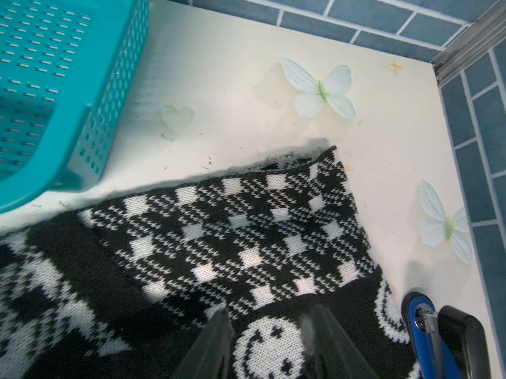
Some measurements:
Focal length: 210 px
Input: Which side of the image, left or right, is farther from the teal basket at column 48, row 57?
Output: right
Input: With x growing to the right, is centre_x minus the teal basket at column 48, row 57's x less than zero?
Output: no
